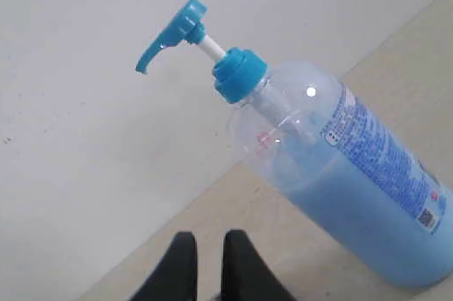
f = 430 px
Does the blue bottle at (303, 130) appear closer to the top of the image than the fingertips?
Yes.
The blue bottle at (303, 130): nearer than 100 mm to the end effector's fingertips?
No.
